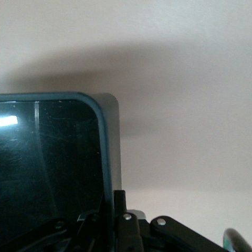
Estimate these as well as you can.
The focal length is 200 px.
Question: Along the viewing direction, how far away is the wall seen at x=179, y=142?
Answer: around 13.8 inches

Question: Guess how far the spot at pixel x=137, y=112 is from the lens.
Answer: around 13.3 inches

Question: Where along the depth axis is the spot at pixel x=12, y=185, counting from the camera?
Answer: around 9.0 inches

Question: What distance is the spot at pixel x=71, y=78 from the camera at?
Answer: around 13.0 inches

